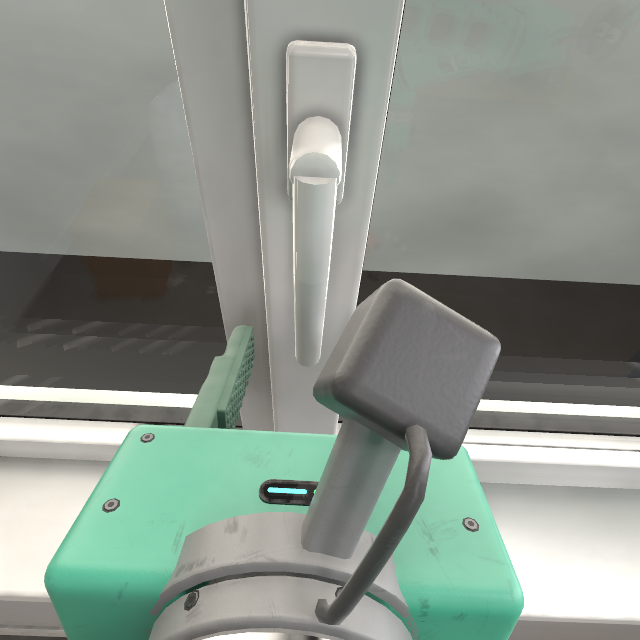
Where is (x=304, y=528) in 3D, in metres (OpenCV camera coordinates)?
(-0.003, 0.046, 0.091)

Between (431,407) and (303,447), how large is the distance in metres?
0.07

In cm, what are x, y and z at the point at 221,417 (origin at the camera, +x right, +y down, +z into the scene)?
(-3.9, 3.8, 16.4)

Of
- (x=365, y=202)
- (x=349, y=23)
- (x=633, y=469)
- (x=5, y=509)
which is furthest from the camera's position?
(x=5, y=509)

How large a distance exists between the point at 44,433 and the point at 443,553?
1.757 ft

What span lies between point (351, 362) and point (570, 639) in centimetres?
139.6

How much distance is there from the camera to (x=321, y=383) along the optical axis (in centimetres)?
7.6

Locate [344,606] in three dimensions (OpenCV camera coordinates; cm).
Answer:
(0.4, 4.8, 7.0)

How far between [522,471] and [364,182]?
40.1 centimetres

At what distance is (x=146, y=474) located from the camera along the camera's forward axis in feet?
0.39

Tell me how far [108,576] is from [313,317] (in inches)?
5.51

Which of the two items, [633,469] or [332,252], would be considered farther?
[633,469]

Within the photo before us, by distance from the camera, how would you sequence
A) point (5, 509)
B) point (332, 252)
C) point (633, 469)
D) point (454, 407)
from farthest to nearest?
point (5, 509), point (633, 469), point (332, 252), point (454, 407)

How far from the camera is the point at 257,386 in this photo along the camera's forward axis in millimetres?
389

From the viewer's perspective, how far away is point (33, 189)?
2.12 metres

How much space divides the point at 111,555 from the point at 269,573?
3.8 cm

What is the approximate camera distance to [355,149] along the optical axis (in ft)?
0.65

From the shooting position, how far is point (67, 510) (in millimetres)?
483

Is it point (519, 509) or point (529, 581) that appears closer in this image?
point (529, 581)

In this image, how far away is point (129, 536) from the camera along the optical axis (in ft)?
0.33

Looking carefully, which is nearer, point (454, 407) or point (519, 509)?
point (454, 407)

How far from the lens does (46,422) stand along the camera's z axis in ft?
1.65

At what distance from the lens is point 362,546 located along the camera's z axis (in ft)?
0.31
